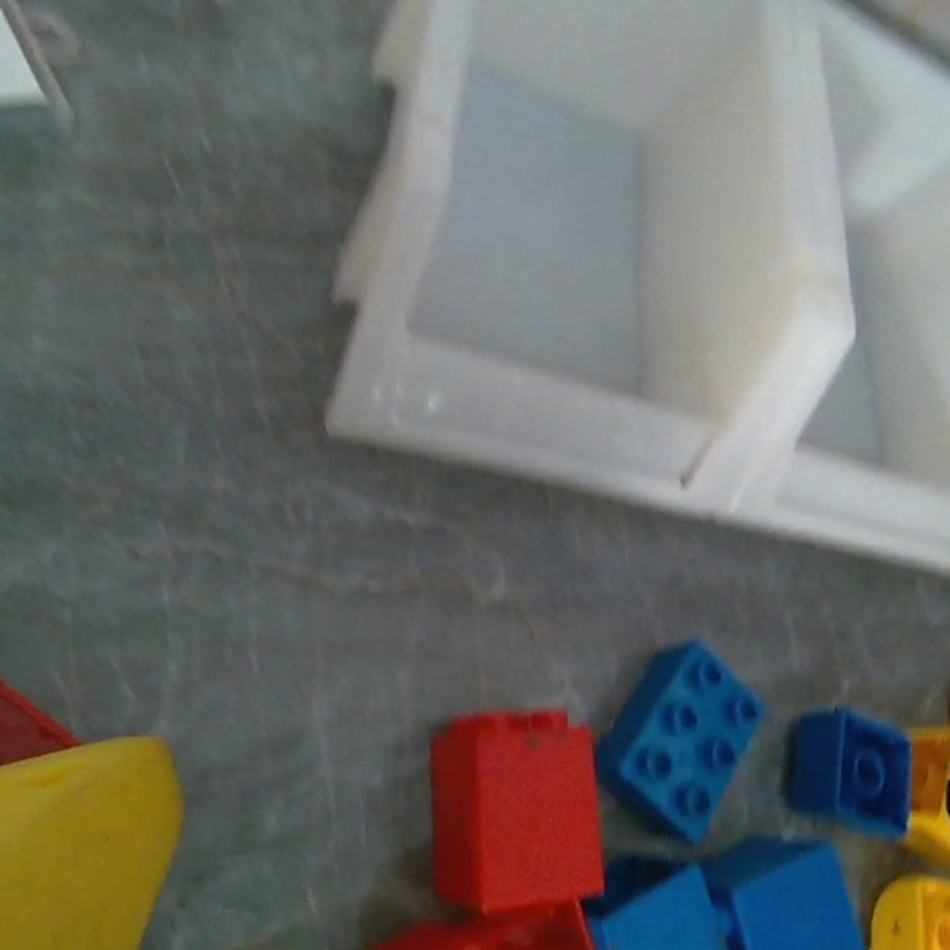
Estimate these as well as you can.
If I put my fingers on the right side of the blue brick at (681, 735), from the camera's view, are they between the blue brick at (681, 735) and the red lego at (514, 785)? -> no
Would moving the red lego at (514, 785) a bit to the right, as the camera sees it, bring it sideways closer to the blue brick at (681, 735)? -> yes
